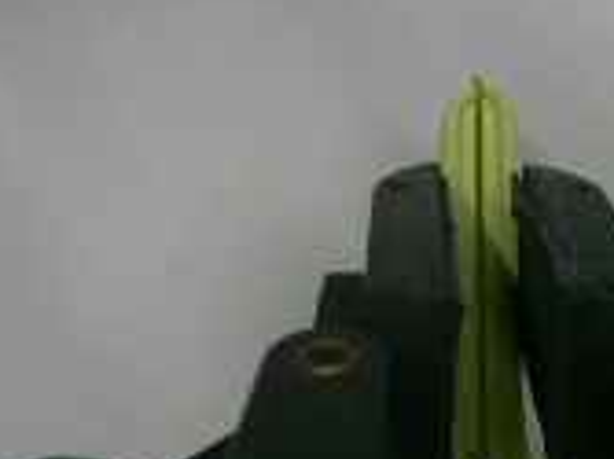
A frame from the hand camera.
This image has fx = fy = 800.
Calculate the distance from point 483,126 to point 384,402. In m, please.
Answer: About 0.040 meters
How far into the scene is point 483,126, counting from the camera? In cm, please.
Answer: About 9.1 centimeters
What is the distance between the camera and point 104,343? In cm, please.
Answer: About 13.5 centimeters
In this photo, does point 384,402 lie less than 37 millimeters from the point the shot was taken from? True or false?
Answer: False
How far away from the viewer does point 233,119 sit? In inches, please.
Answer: About 5.6 inches
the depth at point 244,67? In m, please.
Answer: About 0.146 meters
